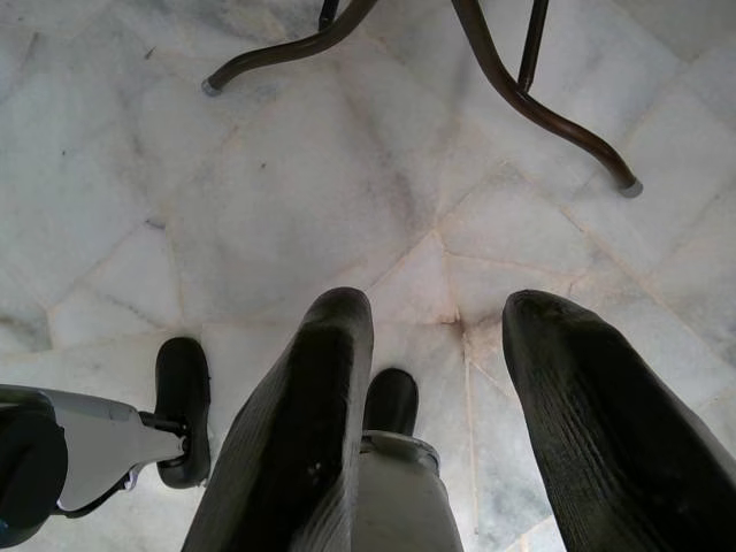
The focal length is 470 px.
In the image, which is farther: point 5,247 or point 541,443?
point 5,247

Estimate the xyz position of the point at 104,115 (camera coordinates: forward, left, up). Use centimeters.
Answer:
(72.2, 41.4, 24.6)

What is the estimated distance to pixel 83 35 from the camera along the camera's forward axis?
0.748m

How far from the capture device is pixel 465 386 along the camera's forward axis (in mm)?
633

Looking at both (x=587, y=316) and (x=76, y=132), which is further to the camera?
(x=76, y=132)

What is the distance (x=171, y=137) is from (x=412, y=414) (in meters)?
0.544

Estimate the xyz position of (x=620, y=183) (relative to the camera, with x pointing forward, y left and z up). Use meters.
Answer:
(0.640, -0.350, 0.123)

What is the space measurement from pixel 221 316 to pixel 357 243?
0.222 m

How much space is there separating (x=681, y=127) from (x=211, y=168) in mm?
695

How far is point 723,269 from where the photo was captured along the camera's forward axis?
2.101 ft

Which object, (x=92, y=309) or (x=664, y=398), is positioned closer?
(x=664, y=398)

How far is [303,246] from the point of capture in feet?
2.210

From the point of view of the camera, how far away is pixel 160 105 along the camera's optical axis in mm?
719

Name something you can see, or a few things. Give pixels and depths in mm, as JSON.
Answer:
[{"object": "marble floor", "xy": [286, 196], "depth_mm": 685}]

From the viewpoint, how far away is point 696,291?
63.8 centimetres

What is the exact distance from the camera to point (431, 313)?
25.62 inches

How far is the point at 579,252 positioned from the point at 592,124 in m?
0.193

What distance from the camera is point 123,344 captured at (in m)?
0.671
